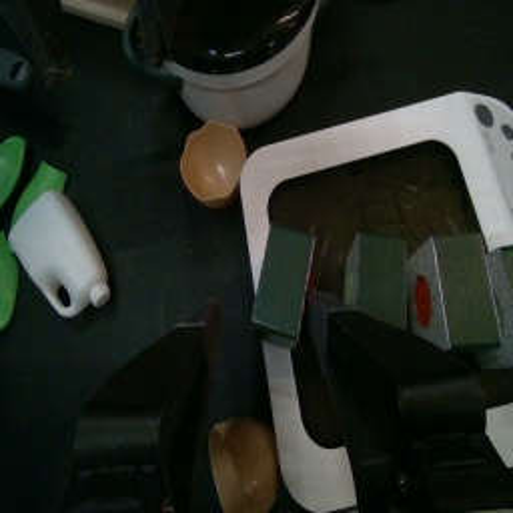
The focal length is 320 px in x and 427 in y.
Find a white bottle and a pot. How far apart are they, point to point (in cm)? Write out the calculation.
White bottle: at (53, 243), depth ≈ 19.7 cm
Pot: at (239, 73), depth ≈ 17.9 cm
Gap across the image ≈ 13.9 cm
Depth gap = 19.7 - 17.9 = 1.8 cm
Distance = √(gap across the image² + depth gap²) = √(13.9² + 1.8²) = 14.0 cm
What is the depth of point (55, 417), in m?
0.197
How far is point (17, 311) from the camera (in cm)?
21.4
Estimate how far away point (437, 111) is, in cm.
18.6
